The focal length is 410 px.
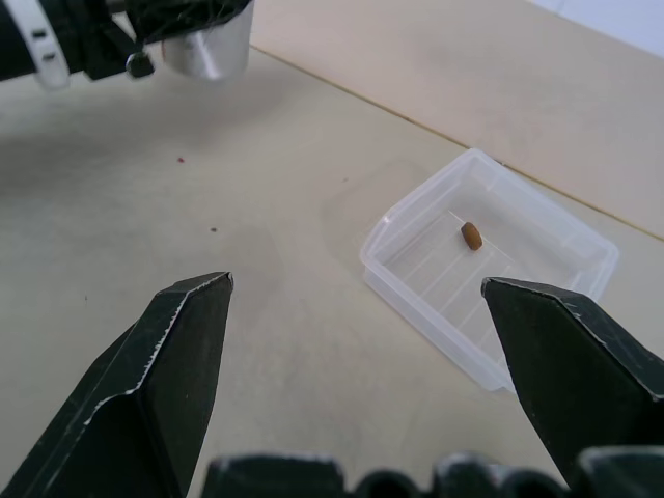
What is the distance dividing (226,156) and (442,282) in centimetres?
15.4

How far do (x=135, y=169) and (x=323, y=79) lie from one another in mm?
180

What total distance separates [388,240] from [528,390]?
14.4 centimetres

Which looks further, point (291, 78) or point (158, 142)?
point (291, 78)

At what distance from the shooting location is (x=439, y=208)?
262 millimetres

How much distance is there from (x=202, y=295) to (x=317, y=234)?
157 millimetres

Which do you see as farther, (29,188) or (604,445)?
(29,188)

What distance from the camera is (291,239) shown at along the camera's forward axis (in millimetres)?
230

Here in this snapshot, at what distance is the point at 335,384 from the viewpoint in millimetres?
186

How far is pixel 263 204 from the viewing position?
0.241 metres

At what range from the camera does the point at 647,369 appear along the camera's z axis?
6.1 cm

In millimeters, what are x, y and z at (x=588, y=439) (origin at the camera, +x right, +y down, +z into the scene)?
(44, 32, 67)

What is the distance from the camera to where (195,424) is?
0.246ft

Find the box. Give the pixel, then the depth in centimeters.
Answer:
[488, 259], 25.3 centimeters

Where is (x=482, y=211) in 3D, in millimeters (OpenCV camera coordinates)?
(107, -26, 280)

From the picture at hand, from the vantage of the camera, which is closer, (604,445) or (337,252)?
(604,445)

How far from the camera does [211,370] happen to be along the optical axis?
8.7 centimetres

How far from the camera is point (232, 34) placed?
0.242 metres
